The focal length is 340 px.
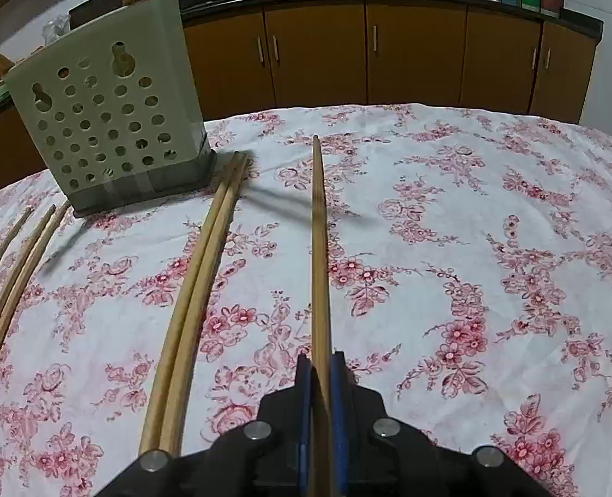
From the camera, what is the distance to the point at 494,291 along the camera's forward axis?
144 millimetres

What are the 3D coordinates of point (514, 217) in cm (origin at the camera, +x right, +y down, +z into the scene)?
(13.3, -2.3, 18.5)

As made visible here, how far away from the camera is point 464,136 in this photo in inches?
10.63

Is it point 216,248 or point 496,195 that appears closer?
point 216,248

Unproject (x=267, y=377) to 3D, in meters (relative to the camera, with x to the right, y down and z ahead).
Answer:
(-0.016, 0.051, 0.126)

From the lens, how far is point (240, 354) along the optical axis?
5.30 inches

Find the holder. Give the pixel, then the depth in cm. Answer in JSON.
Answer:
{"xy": [108, 112], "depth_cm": 18.1}

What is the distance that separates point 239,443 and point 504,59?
5.216 ft

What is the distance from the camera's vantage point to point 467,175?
0.22 metres

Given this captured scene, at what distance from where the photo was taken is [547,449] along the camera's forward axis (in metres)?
0.09

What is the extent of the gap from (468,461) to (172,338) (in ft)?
0.42

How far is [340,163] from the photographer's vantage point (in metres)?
0.24

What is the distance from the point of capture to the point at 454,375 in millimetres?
117

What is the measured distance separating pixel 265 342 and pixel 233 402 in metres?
0.03

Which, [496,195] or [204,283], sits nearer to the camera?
[204,283]

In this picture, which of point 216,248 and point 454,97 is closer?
point 216,248

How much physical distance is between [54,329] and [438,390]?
20.4 cm

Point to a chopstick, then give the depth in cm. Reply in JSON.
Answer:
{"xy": [320, 256], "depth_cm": 17.1}

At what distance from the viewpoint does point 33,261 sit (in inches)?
7.88
